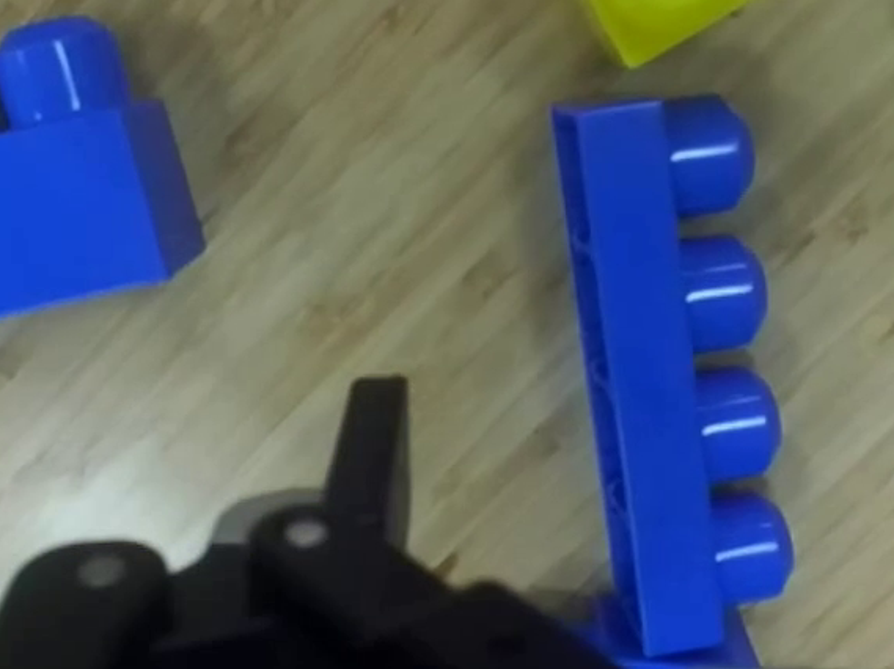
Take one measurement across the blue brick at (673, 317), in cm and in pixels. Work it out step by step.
Real size ~ 12.2 cm
Edges: (648, 101), (712, 647)
Size in pixels = sqrt((712 - 648)**2 + (647 - 101)**2) = 550 px
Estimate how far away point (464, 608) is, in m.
0.10
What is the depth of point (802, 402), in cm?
27.6
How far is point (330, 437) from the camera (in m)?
0.28
